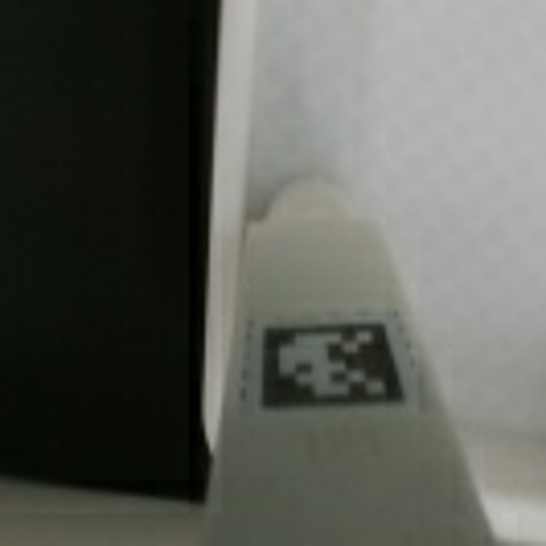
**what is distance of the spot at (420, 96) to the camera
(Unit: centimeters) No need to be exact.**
17

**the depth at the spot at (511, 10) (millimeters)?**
163

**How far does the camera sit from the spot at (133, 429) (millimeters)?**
189

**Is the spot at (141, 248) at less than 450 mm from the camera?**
Yes.

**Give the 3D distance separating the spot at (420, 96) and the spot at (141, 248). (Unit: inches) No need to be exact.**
3

